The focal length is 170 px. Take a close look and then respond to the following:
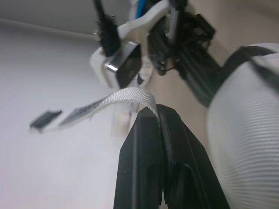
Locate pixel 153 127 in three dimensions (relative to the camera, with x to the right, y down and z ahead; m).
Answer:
(0.006, 0.009, 0.068)

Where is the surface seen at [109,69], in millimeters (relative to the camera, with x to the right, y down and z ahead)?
(-26, -29, 146)

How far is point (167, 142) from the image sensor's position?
0.208 feet

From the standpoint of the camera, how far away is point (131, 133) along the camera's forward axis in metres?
0.069

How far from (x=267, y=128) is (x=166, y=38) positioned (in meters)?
0.110

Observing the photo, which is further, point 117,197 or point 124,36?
point 124,36

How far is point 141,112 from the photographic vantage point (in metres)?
0.079

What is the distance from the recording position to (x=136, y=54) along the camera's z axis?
0.160 m

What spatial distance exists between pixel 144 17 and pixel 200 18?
51mm

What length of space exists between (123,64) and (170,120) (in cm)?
9.2

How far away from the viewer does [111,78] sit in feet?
0.505

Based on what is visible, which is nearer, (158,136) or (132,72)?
(158,136)

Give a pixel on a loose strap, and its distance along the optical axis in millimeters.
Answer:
(127,97), 85 millimeters

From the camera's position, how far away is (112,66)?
145 millimetres

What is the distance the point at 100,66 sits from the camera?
148 mm

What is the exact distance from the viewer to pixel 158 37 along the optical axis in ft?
0.512

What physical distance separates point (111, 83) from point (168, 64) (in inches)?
2.21
